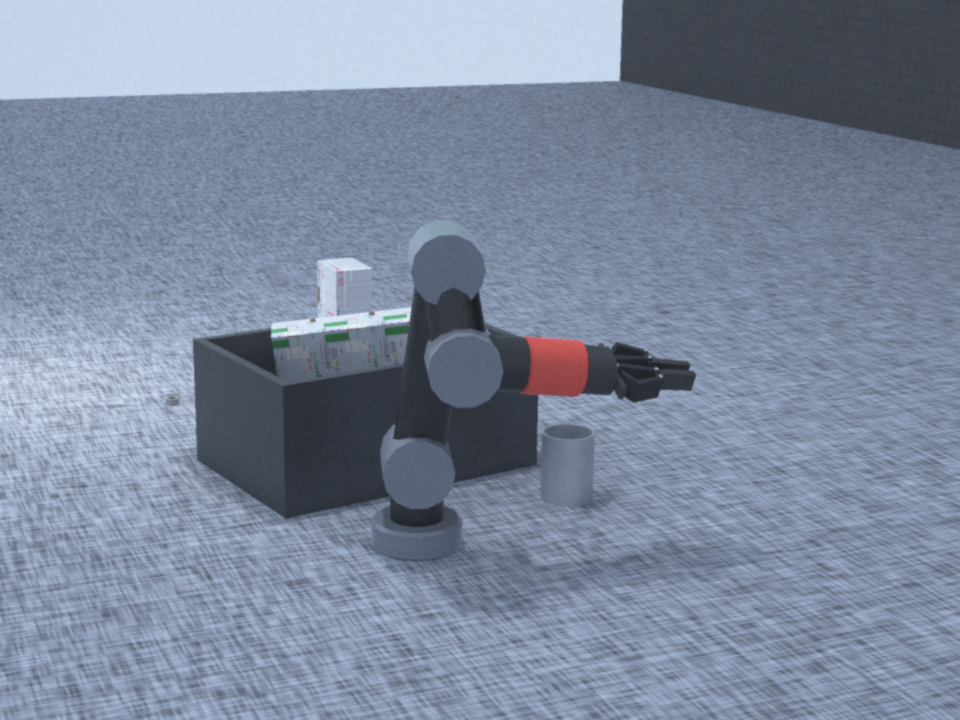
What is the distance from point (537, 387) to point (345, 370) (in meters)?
0.389

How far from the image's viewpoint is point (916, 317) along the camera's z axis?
9.909 ft

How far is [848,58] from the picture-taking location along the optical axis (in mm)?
5768

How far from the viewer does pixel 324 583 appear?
1.784m

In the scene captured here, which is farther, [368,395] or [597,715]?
[368,395]

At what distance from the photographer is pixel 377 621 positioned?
1.690 m

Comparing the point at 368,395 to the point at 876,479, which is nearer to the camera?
the point at 368,395

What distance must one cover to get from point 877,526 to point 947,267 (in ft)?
5.340

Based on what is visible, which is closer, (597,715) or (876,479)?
(597,715)

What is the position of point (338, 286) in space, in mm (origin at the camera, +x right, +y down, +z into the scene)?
(-222, -116, 2529)

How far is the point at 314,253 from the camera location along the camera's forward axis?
3524 mm

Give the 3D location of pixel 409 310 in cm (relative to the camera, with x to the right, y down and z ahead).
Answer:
(-9.2, -6.5, 210.4)

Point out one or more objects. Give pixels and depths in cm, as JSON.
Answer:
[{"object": "box", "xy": [339, 343], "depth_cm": 207.9}]

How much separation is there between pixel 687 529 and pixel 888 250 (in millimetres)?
1863

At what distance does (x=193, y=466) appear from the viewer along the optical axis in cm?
215.6

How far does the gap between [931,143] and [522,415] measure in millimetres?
3645

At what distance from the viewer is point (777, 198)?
14.096 feet

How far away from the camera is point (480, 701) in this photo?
1.520 m
